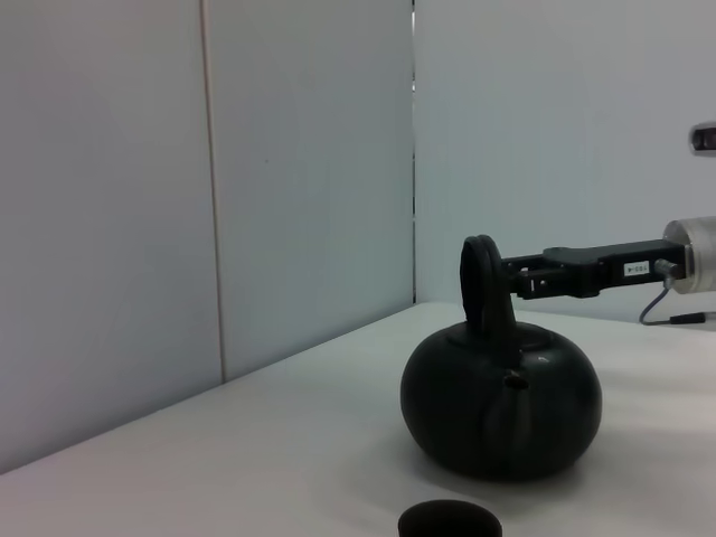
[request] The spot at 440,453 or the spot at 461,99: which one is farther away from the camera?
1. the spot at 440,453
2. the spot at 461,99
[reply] 2
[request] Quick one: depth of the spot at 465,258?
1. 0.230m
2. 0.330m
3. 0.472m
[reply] 3
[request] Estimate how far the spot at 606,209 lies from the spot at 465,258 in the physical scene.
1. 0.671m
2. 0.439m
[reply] 2
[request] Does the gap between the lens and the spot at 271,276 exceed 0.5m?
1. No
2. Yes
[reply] 2
